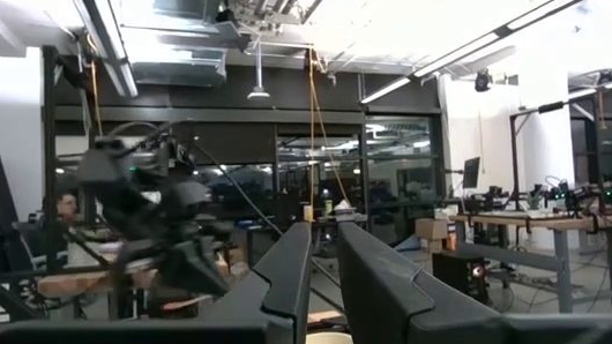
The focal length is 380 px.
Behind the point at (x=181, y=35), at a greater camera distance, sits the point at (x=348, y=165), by 170cm.
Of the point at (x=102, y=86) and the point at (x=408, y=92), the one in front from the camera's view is the point at (x=102, y=86).
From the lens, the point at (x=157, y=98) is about 500cm away.
